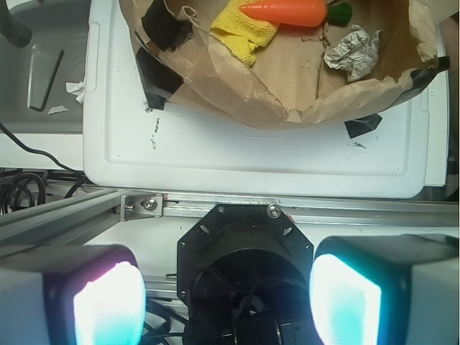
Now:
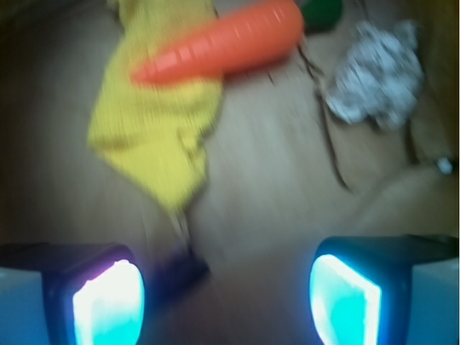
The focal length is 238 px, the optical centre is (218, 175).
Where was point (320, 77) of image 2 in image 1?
[327, 47]
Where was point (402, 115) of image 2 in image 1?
[358, 74]
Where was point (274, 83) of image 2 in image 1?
[303, 41]
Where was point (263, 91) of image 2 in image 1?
[295, 43]
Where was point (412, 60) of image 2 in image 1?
[373, 47]
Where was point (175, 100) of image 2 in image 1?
[253, 26]
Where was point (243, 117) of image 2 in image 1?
[280, 51]
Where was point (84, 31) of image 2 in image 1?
out of view
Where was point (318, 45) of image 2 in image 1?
[332, 30]
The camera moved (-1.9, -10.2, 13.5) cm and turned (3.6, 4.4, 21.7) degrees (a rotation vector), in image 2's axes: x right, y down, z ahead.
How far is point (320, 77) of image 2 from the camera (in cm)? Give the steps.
Same point in image 1: (327, 47)
Lens distortion: too large to triangulate
Depth by eye ≈ 14.2 cm
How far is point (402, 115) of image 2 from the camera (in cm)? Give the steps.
Same point in image 1: (358, 74)
Lens distortion: too large to triangulate
Depth by eye ≈ 12.3 cm
